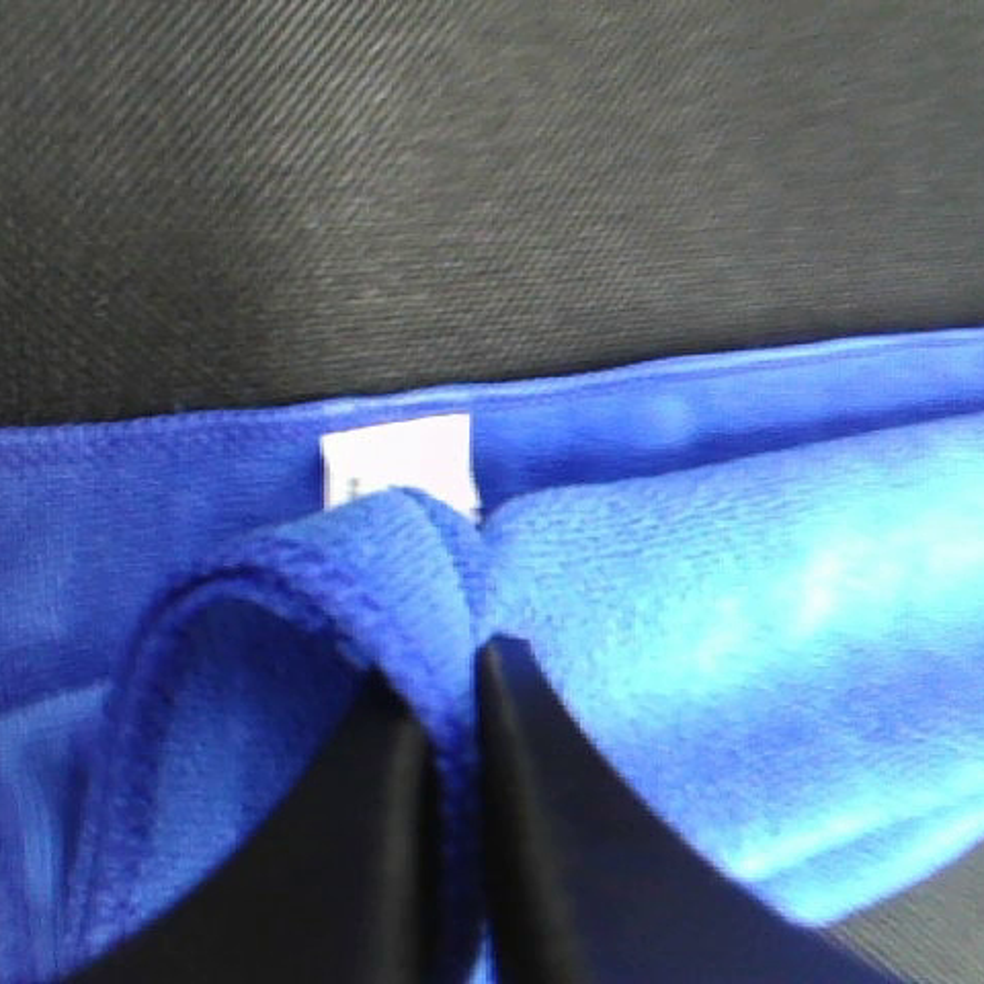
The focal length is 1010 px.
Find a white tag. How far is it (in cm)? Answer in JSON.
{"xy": [394, 464], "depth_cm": 16.2}
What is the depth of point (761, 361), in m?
0.195
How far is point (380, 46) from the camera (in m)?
0.166
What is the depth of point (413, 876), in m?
0.073
